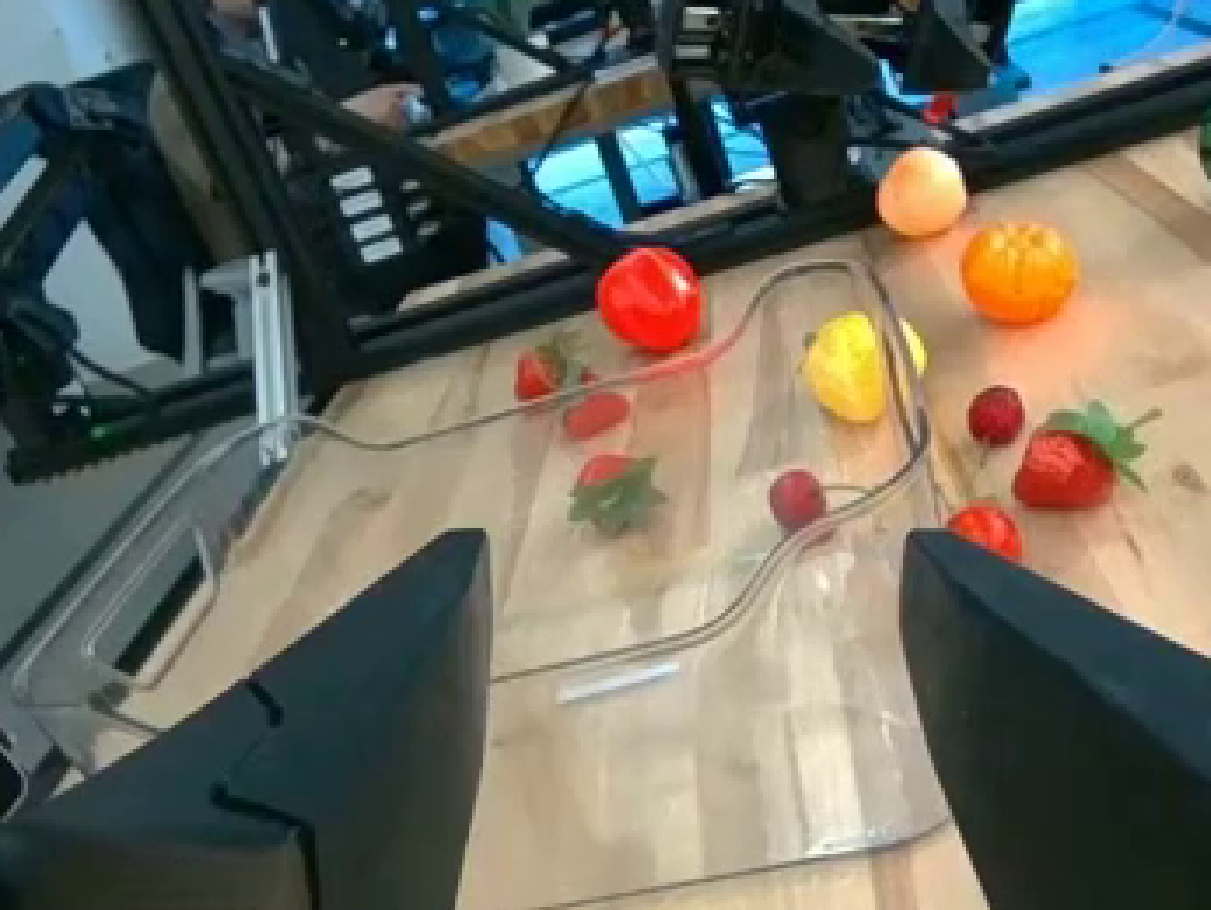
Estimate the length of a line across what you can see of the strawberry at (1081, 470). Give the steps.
Real size: about 3.8 cm
Edges: (1077, 508), (1090, 404)
Size in pixels = sqrt((1090 - 1077)^2 + (508 - 404)^2) = 105 px
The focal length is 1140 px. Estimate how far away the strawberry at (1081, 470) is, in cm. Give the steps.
Depth = focal length * real size / size in pixels = 1140 * 3.8 / 105 = 41.3 cm
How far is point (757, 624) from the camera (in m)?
0.397
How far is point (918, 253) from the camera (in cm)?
66.2
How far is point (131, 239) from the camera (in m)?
0.970
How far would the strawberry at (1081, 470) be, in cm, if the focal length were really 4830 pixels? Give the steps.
Depth = focal length * real size / size in pixels = 4830 * 3.8 / 105 = 174.8 cm
